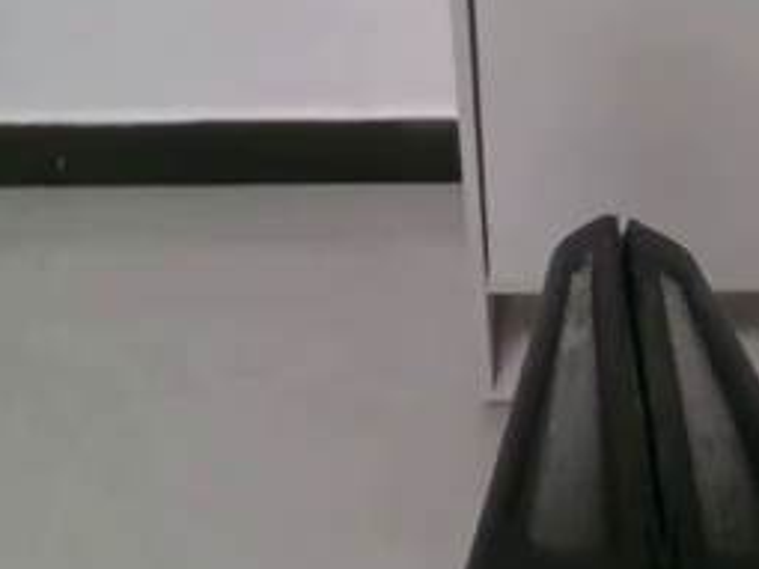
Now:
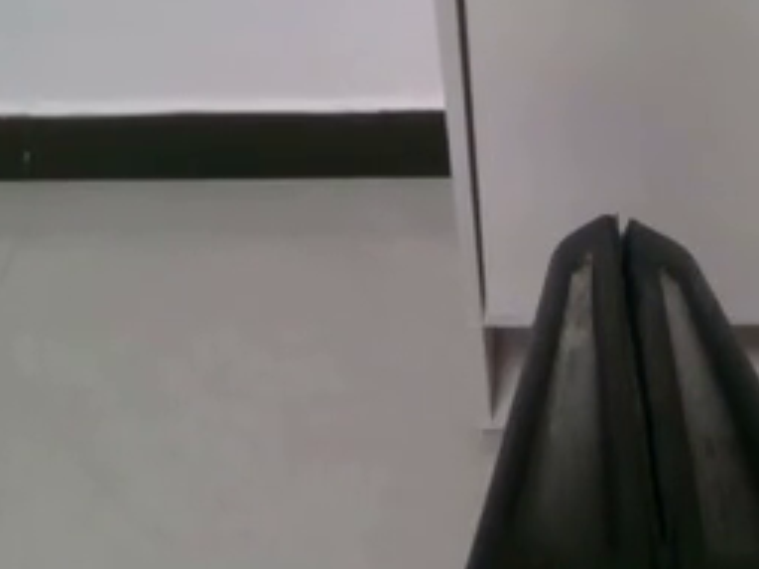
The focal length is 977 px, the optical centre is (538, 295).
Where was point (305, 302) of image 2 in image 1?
[318, 292]
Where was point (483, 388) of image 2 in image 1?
[486, 357]
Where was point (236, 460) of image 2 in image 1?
[255, 432]
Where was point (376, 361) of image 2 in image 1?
[385, 345]
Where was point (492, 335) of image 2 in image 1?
[495, 302]
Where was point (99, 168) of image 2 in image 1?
[129, 172]
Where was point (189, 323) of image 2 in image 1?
[210, 311]
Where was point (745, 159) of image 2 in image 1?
[716, 129]
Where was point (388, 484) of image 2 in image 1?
[396, 452]
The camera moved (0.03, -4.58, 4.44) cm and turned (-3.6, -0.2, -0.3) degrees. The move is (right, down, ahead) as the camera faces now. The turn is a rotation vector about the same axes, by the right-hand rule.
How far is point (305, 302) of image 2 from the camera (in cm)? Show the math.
Match in image 1: (318, 292)
Lens distortion: small
Corrected for the turn = (318, 292) rotated by (3.6, 0.2, 0.3) degrees = (321, 229)
Disparity in y = 229 − 302 = -73 px
Pixels from centre = 229 − 295 = -66 px
Depth = (focal length × move down − pixels from centre × move ahead) / disparity = (977 × (-4.58) − (-66) × 4.44) / (-73) = (-4474.66 − (-293.04)) / (-73) = -4181.62 / (-73) = 57.3 cm
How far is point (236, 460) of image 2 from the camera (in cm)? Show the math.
Match in image 1: (255, 432)
Lens distortion: small
Corrected for the turn = (255, 432) rotated by (3.6, 0.2, 0.3) degrees = (260, 368)
Disparity in y = 368 − 460 = -92 px
Pixels from centre = 368 − 295 = 73 px
Depth = (focal length × move down − pixels from centre × move ahead) / disparity = (977 × (-4.58) − 73 × 4.44) / (-92) = (-4474.66 − 324.12) / (-92) = -4798.78 / (-92) = 52.2 cm
